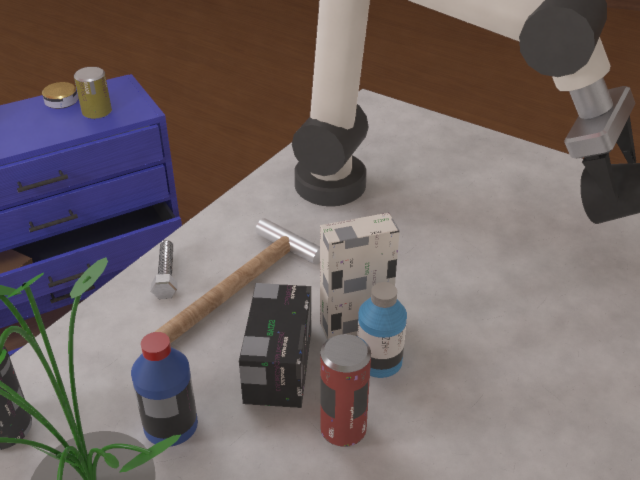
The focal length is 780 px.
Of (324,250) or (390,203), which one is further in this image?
(390,203)

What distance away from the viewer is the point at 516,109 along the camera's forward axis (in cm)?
322.0

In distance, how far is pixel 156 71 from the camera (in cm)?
347.7

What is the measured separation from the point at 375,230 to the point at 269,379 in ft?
0.696

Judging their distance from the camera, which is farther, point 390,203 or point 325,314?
point 390,203

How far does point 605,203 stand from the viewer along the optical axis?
1.046 metres

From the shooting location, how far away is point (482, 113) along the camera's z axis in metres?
3.195

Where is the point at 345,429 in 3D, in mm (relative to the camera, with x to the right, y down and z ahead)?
(28, 208, 860)

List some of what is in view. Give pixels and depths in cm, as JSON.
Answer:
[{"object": "can", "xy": [344, 389], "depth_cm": 81.7}, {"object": "bolt", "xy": [164, 276], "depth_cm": 106.0}]

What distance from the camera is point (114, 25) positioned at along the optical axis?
3.852 m

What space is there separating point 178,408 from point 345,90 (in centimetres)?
52.1

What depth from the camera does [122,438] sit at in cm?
76.7

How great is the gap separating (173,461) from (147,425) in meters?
0.049

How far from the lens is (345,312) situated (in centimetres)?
98.5

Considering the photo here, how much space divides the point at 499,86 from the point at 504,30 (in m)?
2.496

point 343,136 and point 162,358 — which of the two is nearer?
point 162,358

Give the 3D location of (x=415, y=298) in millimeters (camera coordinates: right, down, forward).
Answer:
(131, 80, 1073)

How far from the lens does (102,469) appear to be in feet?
2.426
